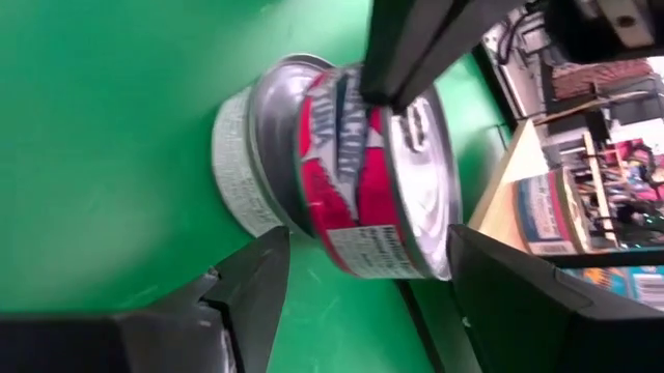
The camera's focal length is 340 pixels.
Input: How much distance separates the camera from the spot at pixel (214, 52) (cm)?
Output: Close to 15.5 cm.
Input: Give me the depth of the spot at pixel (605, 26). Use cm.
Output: Approximately 13.5 cm.
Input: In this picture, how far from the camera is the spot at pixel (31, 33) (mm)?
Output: Close to 105 mm.
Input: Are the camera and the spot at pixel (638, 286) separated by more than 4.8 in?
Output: yes
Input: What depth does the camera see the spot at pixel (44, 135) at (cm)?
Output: Close to 10.1 cm.
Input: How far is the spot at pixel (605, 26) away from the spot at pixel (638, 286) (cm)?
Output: 25.9 cm or so.
